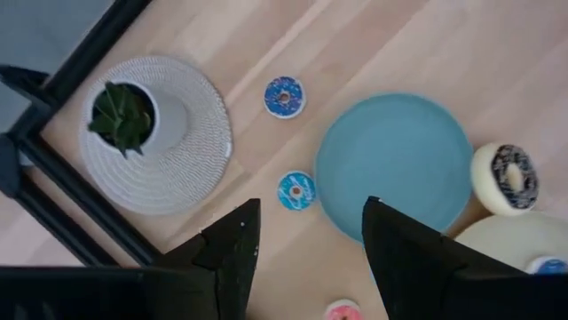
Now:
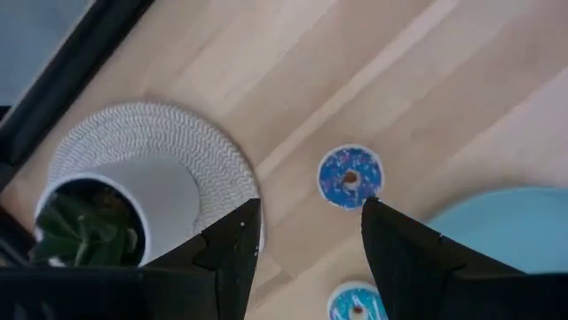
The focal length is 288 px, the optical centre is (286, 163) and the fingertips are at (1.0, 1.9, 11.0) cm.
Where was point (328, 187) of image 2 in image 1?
[269, 101]
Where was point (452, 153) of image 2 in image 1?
[348, 78]
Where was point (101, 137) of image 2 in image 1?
[121, 80]
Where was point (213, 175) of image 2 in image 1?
[197, 103]
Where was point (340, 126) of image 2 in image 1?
[276, 67]
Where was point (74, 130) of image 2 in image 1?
[103, 76]
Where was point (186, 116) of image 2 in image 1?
[179, 64]
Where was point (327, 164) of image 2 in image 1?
[268, 87]
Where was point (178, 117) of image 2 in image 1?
[174, 65]
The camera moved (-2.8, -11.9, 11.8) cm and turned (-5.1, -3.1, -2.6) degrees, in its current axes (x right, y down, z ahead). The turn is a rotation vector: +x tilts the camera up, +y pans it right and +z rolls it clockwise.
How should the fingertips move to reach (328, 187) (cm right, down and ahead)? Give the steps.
In image 1: (269, 101)
Lens distortion: small
Without the rotation = (269, 101) rotated by (5.1, 3.1, 2.6) degrees = (288, 73)
Parallax in y = 73 − 187 = -114 px
Pixels from centre = 73 − 163 = -90 px
Depth = (focal length × move down − pixels from centre × move ahead) ÷ parallax = (288 × (-11.9) − (-90) × 11.8) ÷ (-114) = (-3427.2 − (-1062)) ÷ (-114) = -2365.2 ÷ (-114) = 20.7 cm
Right of the camera = (x − centre x) × depth ÷ focal length = (328 − 286) × 20.7 ÷ 288 = 3.0 cm
Down from the camera = (y − centre y) × depth ÷ focal length = (187 − 163) × 20.7 ÷ 288 = 1.7 cm
From the fingertips = (right, down, depth) − fingertips = (3.0, 1.7, 20.7) − (1.0, 1.9, 11.0) = (2.0, -0.2, 9.7) cm
Between the fingers? no
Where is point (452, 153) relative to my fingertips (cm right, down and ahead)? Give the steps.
In image 1: (348, 78)
Lens distortion: small
Without the rotation = (348, 78) rotated by (5.1, 3.1, 2.6) degrees = (371, 51)
Parallax in y = 51 − 153 = -102 px
Pixels from centre = 51 − 163 = -112 px
Depth = (focal length × move down − pixels from centre × move ahead) ÷ parallax = (288 × (-11.9) − (-112) × 11.8) ÷ (-102) = (-3427.2 − (-1321.6)) ÷ (-102) = -2105.6 ÷ (-102) = 20.6 cm
Right of the camera = (x − centre x) × depth ÷ focal length = (452 − 286) × 20.6 ÷ 288 = 11.9 cm
Down from the camera = (y − centre y) × depth ÷ focal length = (153 − 163) × 20.6 ÷ 288 = -0.7 cm
From the fingertips = (right, down, depth) − fingertips = (11.9, -0.7, 20.6) − (1.0, 1.9, 11.0) = (10.9, -2.6, 9.6) cm
Between the fingers? no
